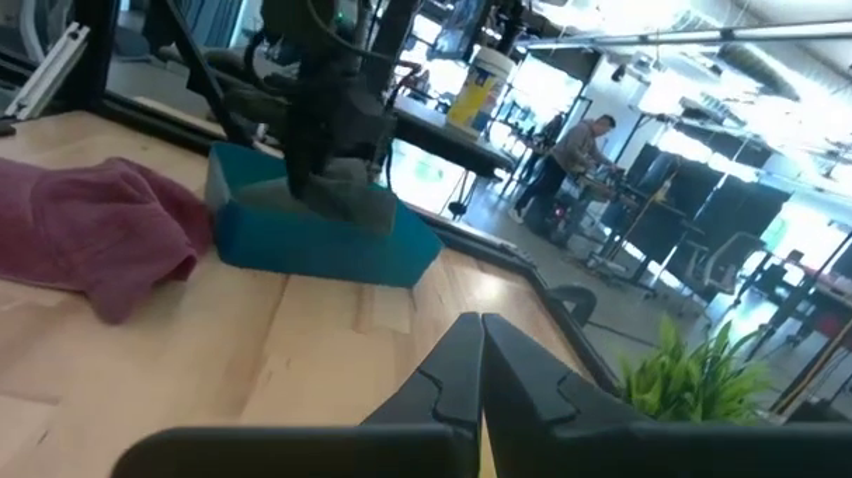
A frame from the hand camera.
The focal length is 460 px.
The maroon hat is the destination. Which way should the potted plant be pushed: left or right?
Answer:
Left.
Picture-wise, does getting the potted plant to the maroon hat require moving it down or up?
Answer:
Up.
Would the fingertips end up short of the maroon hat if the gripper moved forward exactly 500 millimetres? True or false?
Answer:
False.
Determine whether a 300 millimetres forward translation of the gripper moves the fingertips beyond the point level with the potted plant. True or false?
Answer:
True.
